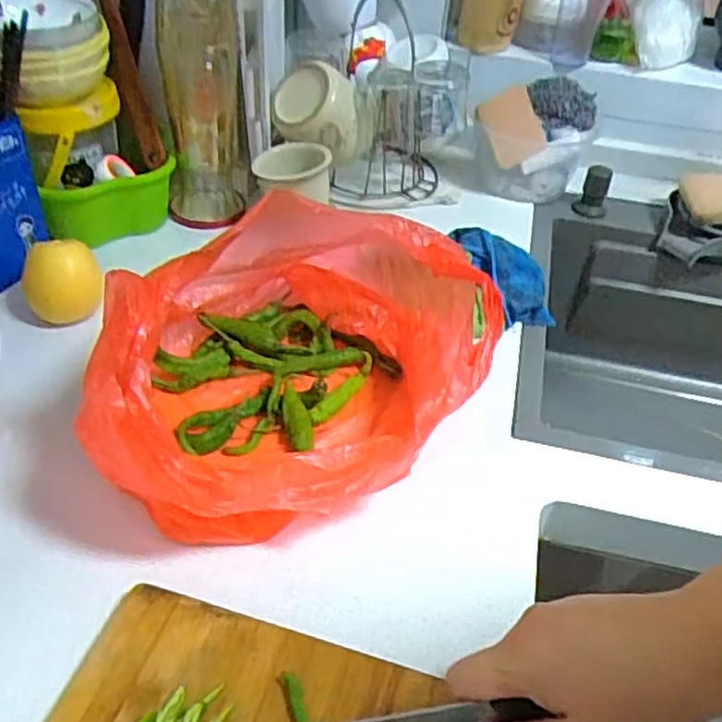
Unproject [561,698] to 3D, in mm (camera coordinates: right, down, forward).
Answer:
(92, 154, 329)

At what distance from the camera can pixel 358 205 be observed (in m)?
0.841

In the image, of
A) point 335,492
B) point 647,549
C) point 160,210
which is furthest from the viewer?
point 160,210

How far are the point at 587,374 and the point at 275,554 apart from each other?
1.959ft

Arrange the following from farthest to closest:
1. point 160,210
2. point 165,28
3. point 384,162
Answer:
point 384,162
point 160,210
point 165,28

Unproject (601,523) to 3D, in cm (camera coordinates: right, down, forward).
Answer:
(18.2, 12.3, 54.6)

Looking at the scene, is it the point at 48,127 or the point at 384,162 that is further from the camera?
the point at 384,162

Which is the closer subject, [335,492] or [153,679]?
[153,679]

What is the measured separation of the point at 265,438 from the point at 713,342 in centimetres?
63.3

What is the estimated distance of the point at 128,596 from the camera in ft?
1.455

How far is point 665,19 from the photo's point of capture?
0.894 meters

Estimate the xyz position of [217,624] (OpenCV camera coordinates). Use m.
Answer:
(-0.087, 0.159, 0.435)

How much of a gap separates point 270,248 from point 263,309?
0.260 ft

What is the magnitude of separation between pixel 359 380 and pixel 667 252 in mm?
460

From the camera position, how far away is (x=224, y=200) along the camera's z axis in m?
0.789

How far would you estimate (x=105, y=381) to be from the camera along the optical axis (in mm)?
435

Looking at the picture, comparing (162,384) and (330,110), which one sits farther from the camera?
(330,110)

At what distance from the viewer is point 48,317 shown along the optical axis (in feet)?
2.074

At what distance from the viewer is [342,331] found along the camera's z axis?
2.069ft

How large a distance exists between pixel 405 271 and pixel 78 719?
0.458m

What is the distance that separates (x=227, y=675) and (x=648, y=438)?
2.258ft

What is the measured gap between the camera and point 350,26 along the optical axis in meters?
0.828

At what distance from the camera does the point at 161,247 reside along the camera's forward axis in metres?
0.748
